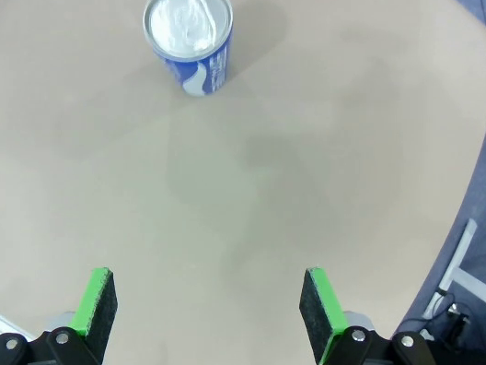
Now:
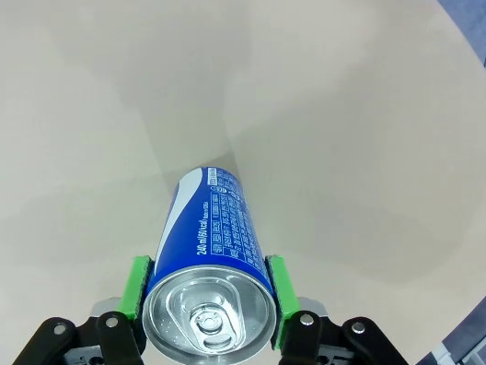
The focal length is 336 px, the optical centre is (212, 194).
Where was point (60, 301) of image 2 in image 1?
[92, 207]
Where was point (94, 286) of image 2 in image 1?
[121, 177]
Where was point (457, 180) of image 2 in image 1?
[391, 23]
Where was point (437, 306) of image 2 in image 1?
[438, 144]
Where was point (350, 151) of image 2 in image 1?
[292, 16]
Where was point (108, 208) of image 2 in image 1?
[125, 99]
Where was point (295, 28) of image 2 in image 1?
out of view
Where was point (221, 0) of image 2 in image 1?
out of view
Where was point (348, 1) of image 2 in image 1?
out of view
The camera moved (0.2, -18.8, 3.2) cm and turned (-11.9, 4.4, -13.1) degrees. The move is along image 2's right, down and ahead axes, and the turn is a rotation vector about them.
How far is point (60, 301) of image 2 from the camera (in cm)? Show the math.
Match in image 1: (92, 207)
Lens distortion: too large to triangulate
Depth ≈ 28.7 cm
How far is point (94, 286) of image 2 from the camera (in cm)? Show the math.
Match in image 1: (121, 177)
Lens distortion: too large to triangulate
Depth ≈ 27.9 cm
